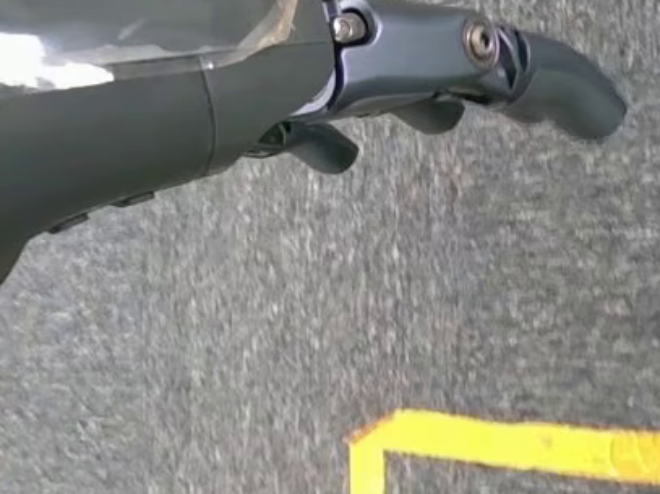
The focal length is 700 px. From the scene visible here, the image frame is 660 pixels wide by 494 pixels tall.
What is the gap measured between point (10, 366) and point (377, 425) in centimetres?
48.5

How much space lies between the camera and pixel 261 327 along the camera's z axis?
655mm

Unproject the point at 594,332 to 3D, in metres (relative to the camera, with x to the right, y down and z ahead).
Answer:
(0.190, 0.061, 0.479)

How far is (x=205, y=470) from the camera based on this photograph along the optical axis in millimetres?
669

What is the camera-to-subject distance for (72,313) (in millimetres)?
804

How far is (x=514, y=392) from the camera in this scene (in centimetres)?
50.7

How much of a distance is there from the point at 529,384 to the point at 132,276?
0.440m

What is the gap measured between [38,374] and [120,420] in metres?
0.139

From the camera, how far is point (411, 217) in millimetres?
582

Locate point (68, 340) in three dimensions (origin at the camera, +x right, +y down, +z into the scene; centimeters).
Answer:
(-27.6, 10.3, 80.0)

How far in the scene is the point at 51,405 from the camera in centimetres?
80.2

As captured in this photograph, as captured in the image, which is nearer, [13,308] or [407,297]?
[407,297]

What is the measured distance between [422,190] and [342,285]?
4.25 inches

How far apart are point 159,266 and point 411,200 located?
289 mm

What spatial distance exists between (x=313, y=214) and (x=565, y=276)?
239 mm

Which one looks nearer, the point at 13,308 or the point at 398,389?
the point at 398,389

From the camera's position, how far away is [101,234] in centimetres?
79.7

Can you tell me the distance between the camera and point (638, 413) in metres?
0.453

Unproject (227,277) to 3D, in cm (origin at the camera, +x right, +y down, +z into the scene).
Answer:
(-9.3, 3.0, 68.7)

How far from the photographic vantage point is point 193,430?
68.3 centimetres

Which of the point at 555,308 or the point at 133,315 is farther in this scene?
the point at 133,315
